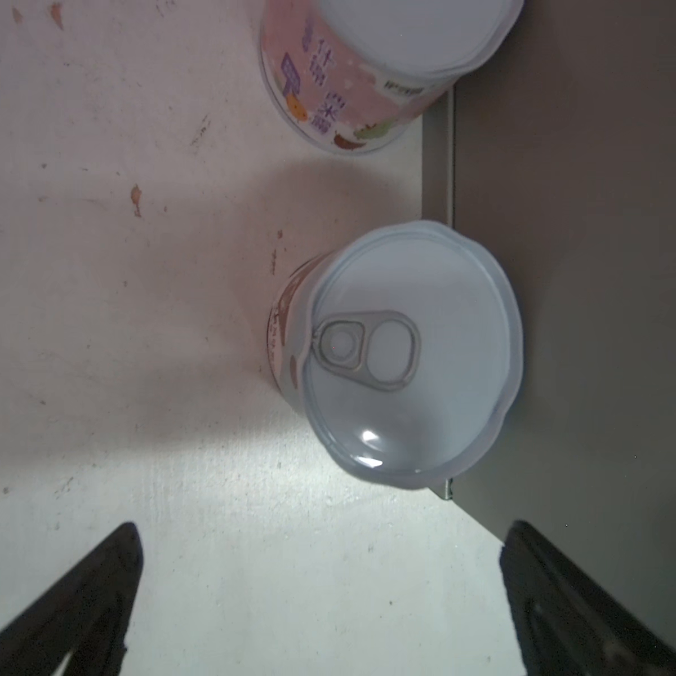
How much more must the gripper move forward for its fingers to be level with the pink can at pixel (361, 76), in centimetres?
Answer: Roughly 7.2 cm
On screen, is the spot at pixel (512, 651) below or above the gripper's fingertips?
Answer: Below
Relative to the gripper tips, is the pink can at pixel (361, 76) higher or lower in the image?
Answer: Higher
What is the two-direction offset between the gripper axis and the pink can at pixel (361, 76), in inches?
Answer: 0.6 in right; 4.0 in up
